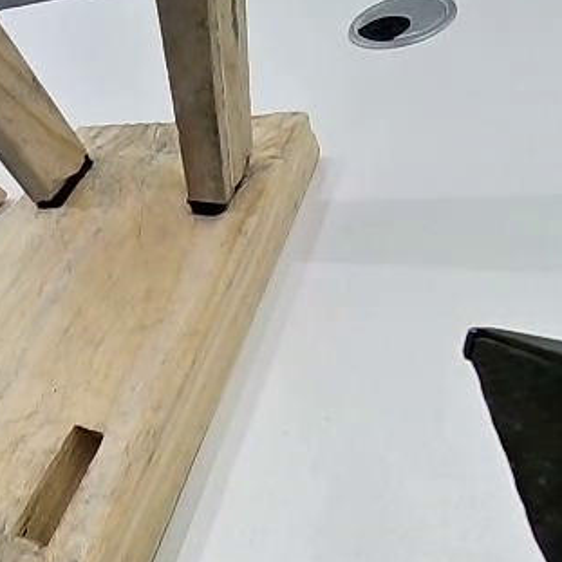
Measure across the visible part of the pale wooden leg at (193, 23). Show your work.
Actual span ≈ 2.9 cm
Opposite edges: (161, 29), (245, 15)
Span in pixels = √((245 − 161)² + (29 − 15)²) = 85 px
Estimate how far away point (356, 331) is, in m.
0.193
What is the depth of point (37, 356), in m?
0.200
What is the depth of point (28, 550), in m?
0.153
